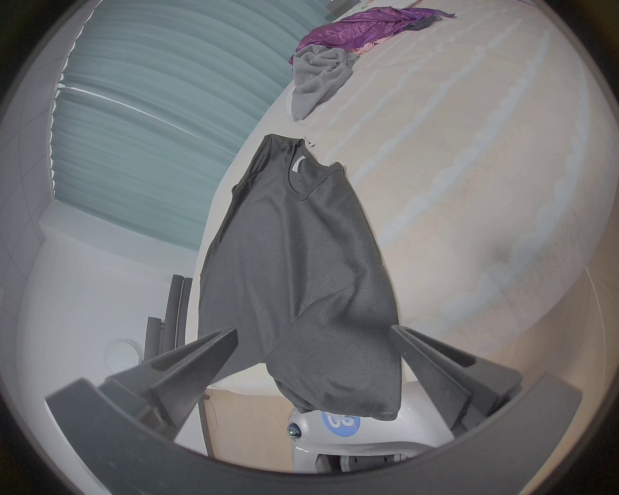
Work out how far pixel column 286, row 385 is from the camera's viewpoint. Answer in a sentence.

Pixel column 286, row 385 lies at roughly 15.3 cm from the camera.

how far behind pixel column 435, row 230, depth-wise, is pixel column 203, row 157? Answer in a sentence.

Along the optical axis, pixel column 203, row 157 is offset behind pixel column 435, row 230 by 125.3 cm.

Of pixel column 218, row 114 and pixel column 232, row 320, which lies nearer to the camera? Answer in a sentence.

Between pixel column 232, row 320 and pixel column 218, row 114, the nearer to the camera turns out to be pixel column 232, row 320.

